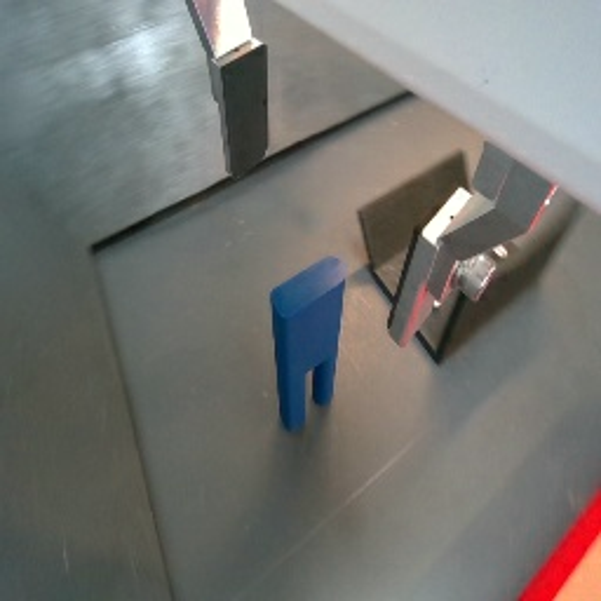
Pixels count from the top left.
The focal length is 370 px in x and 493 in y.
which one is more distant point 85,285 or point 289,512
Answer: Point 85,285.
which one is more distant point 134,346 or point 88,447
Answer: Point 134,346.
How distant is point 134,346 from point 85,285? [cm]
Answer: 5.7 cm.
What's the depth to point 137,527? [cm]
Answer: 20.8 cm.
Give me the depth of point 491,468. [cm]
Answer: 23.6 cm.
Please tell me the depth of point 88,468 as seen from the camera. [cm]
Answer: 20.7 cm.
